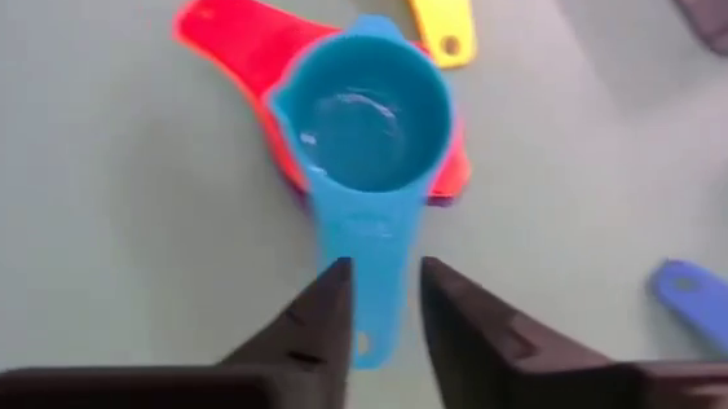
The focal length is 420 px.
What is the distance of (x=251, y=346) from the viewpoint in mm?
62

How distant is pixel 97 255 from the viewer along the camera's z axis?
211 millimetres

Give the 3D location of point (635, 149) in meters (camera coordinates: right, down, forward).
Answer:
(0.169, -0.034, 0.262)

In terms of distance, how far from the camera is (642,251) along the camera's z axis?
0.813ft

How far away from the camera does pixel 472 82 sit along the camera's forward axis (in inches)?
10.18

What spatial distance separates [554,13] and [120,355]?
32.6 centimetres

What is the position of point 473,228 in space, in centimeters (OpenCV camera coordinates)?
(6.2, 1.4, 23.9)

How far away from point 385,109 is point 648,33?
212mm

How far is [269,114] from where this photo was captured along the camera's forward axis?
171 mm

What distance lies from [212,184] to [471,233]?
146 millimetres

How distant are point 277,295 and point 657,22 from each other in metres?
0.306

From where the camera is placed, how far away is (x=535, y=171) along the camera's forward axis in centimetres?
25.1

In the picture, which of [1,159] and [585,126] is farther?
[585,126]

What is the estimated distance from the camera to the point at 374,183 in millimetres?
194

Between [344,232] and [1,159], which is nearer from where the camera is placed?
[344,232]

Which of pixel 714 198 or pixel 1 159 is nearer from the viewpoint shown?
pixel 1 159

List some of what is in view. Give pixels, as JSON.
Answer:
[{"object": "light-blue handle", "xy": [361, 269]}]

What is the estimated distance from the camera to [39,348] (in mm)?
199
